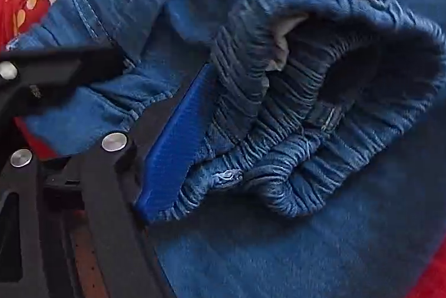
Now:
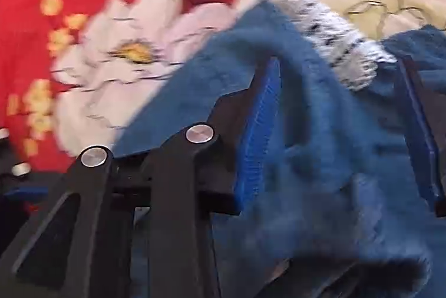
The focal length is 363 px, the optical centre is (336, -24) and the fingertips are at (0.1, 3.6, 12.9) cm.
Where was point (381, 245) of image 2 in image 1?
[389, 8]
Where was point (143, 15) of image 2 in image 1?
out of view
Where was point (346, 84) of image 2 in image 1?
out of view
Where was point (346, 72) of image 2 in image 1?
out of view
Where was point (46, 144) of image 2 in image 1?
[37, 10]
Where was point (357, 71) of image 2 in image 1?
out of view
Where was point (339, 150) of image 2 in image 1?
out of view
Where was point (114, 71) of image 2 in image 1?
out of view
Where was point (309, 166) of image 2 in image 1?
out of view
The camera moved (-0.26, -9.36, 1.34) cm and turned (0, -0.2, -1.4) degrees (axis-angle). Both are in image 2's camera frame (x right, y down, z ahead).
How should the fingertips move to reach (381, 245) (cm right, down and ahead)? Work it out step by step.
Same point in image 1: (389, 8)
Lens distortion: too large to triangulate
Depth ≈ 10.1 cm
Right of the camera ≈ 1.6 cm
Down from the camera ≈ 9.4 cm
From the fingertips = (right, down, depth) - fingertips = (1.6, 9.4, 10.1) - (0.1, 3.6, 12.9) = (1.5, 5.8, -2.8) cm
Between the fingers? no
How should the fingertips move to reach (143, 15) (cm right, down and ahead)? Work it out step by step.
Same point in image 1: out of view, so can't triangulate
Depth ≈ 22.9 cm
Right of the camera ≈ -13.6 cm
Down from the camera ≈ 2.7 cm
From the fingertips = (right, down, depth) - fingertips = (-13.6, 2.7, 22.9) - (0.1, 3.6, 12.9) = (-13.7, -0.9, 10.0) cm
Between the fingers? no
